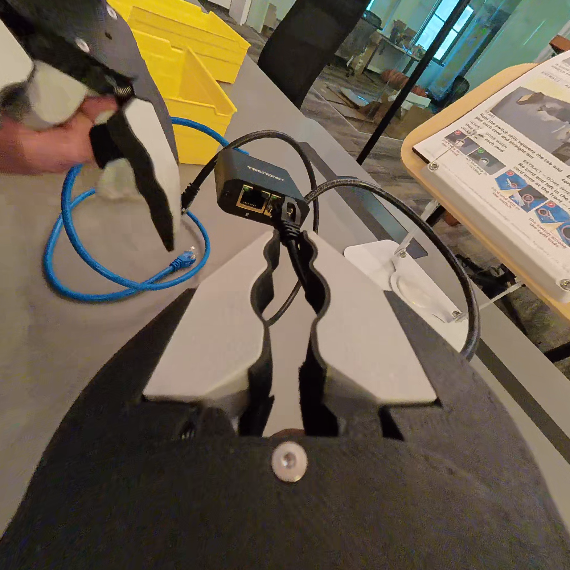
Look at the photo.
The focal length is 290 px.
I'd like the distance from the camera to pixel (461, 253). Somewhere near 2341 millimeters.
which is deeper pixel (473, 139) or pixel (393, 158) It would be pixel (393, 158).
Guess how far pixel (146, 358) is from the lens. I'd estimate 74 millimeters.
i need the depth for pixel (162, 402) Maybe 66 millimeters.
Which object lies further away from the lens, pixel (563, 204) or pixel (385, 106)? Pixel (385, 106) is deeper.
